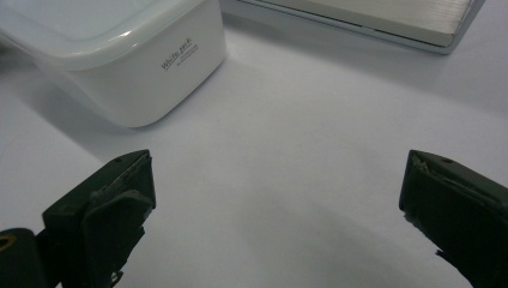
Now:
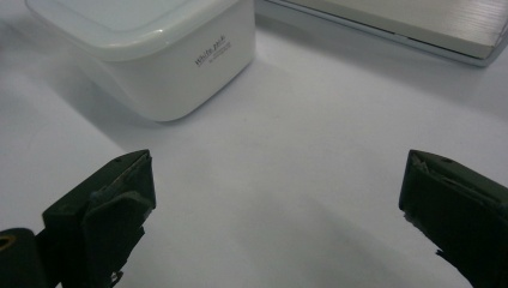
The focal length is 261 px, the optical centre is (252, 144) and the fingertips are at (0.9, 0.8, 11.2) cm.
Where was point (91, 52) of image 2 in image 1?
[52, 63]
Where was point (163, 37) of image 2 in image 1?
[127, 42]
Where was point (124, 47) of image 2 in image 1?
[86, 55]
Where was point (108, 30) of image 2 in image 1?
[69, 39]
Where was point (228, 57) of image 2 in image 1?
[196, 59]
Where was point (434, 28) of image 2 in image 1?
[398, 19]
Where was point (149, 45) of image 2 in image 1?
[112, 51]
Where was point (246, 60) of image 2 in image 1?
[217, 61]
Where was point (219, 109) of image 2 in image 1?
[193, 112]
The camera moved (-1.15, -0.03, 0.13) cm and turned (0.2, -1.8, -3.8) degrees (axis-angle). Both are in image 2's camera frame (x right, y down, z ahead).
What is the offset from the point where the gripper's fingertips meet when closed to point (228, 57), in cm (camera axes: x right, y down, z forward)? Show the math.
Match in image 1: (196, 59)
Lens distortion: small
Without the rotation = (196, 59) rotated by (-0.2, 1.8, 3.8) degrees = (210, 57)
Parallax in x = 210 - 228 = -18 px
Pixels from centre = 210 - 252 = -42 px
Depth = (focal length * move right - pixels from centre * move ahead) / parallax = (261 * (-1.15) - (-42) * 0.13) / (-18) = (-300.15 - (-5.46)) / (-18) = -294.69 / (-18) = 16.4 cm
Right of the camera = (x - centre x) * depth / focal length = (228 - 252) * 16.4 / 261 = -1.5 cm
Down from the camera = (y - centre y) * depth / focal length = (57 - 144) * 16.4 / 261 = -5.5 cm
Offset = (right, down, depth) - fingertips = (-1.5, -5.5, 16.4) - (0.9, 0.8, 11.2) = (-2.4, -6.3, 5.2) cm
Is that point where the fingertips would close? no
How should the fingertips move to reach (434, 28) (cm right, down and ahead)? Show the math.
Match in image 1: (398, 19)
Lens distortion: small
Without the rotation = (398, 19) rotated by (-0.2, 1.8, 3.8) degrees = (417, 28)
Parallax in x = 417 - 434 = -17 px
Pixels from centre = 417 - 252 = 165 px
Depth = (focal length * move right - pixels from centre * move ahead) / parallax = (261 * (-1.15) - 165 * 0.13) / (-17) = (-300.15 - 21.45) / (-17) = -321.6 / (-17) = 18.9 cm
Right of the camera: about 13.3 cm
Down from the camera: about -8.5 cm
Offset = (right, down, depth) - fingertips = (13.3, -8.5, 18.9) - (0.9, 0.8, 11.2) = (12.4, -9.3, 7.7) cm
Is that point where the fingertips would close? no
